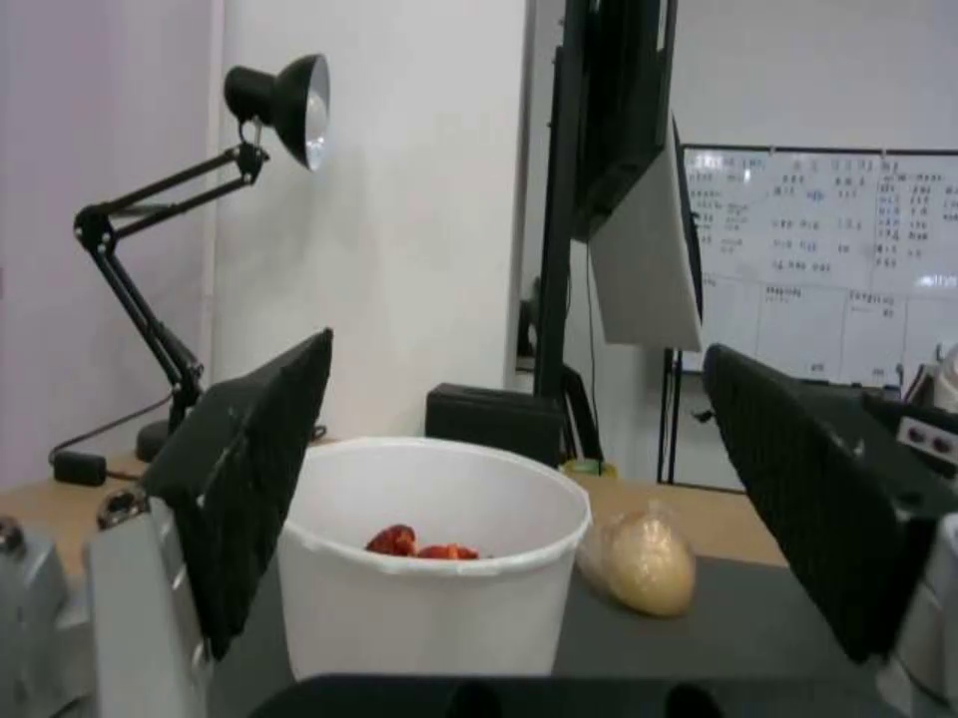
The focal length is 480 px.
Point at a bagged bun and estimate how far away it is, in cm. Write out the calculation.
Location: (644, 559)
Opposite edges: (601, 591), (686, 540)
Size in the image = sqrt((686 - 601)**2 + (591 - 540)**2) = 99 px
True size ~ 8.7 cm
Depth = focal length * true size / size in the image = 480 * 8.7 / 99 = 42.2 cm
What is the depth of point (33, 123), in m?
0.868
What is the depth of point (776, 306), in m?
2.717
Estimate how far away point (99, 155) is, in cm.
86.6
